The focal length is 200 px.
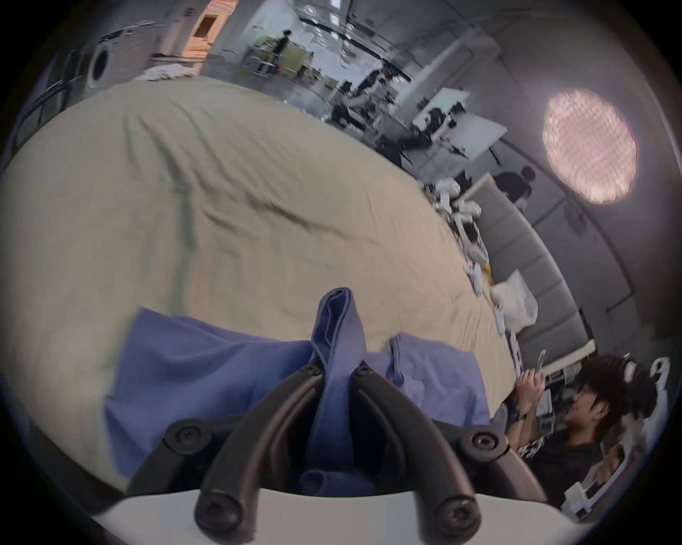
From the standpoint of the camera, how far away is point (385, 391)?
0.234 ft

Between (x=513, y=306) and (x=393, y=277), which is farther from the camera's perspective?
(x=513, y=306)

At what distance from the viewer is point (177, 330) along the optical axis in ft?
0.382

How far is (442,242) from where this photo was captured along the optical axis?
2.096 feet

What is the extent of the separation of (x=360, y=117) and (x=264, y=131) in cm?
368.6

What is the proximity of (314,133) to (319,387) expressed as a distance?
2.317 feet

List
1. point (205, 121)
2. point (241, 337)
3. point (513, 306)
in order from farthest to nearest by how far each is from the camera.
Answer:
point (513, 306) > point (205, 121) > point (241, 337)

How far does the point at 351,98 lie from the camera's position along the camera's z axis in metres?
2.874

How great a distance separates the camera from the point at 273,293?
0.648 feet

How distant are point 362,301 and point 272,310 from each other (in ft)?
0.400

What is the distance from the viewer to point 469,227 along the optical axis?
0.863 m

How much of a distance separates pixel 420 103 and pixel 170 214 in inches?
251.23

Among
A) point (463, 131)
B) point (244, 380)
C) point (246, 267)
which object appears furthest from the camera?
point (463, 131)

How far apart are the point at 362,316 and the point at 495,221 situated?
1135mm

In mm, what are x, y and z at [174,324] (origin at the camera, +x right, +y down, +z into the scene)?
(-128, 40, 117)

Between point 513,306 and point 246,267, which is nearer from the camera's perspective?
point 246,267

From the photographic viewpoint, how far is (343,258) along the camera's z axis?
0.290 meters

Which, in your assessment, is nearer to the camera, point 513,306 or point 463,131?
point 513,306

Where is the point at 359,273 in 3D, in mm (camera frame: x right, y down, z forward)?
(26, 1, 291)

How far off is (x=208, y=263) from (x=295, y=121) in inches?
24.32

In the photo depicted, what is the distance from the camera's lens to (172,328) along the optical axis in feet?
0.377

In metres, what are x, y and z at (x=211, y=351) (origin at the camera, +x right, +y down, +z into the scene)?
(-0.099, 0.060, 0.125)

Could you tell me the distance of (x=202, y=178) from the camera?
0.213 meters
